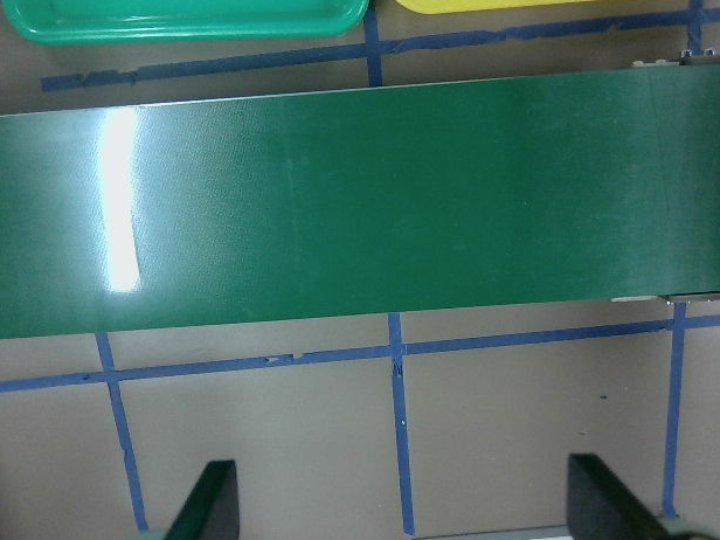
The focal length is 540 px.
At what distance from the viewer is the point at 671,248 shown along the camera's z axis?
36.5 centimetres

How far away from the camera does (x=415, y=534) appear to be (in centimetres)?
50.4

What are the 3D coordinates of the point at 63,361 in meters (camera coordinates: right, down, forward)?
(-0.252, 0.078, 0.461)

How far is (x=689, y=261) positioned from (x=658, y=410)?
0.173 metres

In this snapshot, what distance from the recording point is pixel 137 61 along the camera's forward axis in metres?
0.402

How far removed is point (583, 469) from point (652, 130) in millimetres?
287

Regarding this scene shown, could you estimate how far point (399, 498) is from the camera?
495 millimetres

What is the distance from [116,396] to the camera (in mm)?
469

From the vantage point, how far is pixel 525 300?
1.216 feet

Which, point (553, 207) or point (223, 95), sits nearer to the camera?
point (553, 207)

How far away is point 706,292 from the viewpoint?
371 mm

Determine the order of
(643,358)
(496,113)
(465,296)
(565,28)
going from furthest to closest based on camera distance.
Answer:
1. (643,358)
2. (565,28)
3. (465,296)
4. (496,113)

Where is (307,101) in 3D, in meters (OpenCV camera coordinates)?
(-0.033, -0.107, 0.344)

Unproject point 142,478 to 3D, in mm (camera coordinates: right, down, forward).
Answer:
(-197, 189, 490)

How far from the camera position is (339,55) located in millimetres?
402

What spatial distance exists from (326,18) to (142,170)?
16.3cm

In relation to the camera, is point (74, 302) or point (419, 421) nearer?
point (74, 302)

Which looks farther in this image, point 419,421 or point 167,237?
point 419,421

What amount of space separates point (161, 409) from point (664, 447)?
44.6 centimetres

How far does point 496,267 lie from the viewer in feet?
1.204

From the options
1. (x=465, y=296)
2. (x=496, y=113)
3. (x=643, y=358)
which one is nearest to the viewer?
(x=496, y=113)

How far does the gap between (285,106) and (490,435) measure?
0.327 m

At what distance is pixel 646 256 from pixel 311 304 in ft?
0.750
